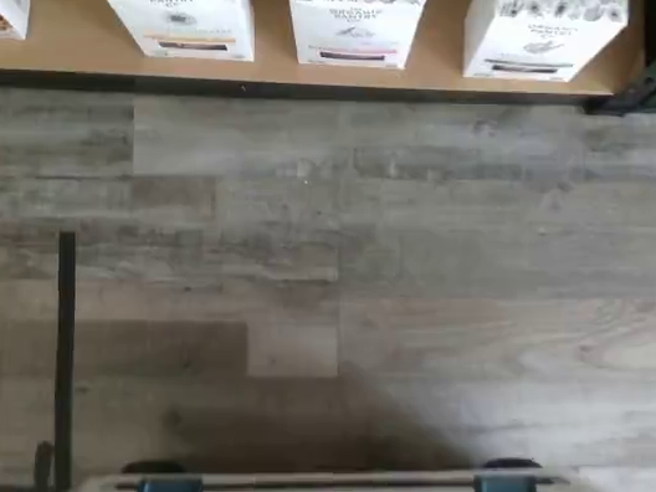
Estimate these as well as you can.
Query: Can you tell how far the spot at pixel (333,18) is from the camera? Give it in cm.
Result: ~70.1 cm
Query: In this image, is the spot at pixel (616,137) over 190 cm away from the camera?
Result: no
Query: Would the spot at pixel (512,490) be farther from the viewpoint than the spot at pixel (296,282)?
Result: no
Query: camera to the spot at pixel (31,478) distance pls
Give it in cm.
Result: ~87.5 cm
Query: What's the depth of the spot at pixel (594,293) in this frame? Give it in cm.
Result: ~89.4 cm
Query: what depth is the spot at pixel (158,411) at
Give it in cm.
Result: ~87.8 cm
